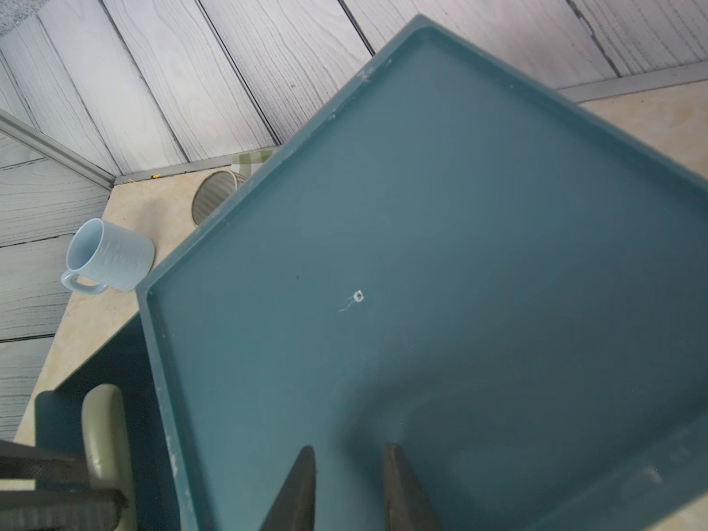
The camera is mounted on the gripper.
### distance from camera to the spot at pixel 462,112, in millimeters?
Depth: 131 millimeters.

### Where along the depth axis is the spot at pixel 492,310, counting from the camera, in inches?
About 4.0 inches from the camera.

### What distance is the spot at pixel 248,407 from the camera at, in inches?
Around 4.9 inches.

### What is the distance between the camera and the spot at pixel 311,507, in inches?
I'd estimate 2.8 inches.

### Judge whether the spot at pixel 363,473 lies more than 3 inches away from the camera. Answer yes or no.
yes

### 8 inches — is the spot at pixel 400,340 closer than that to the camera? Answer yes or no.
yes

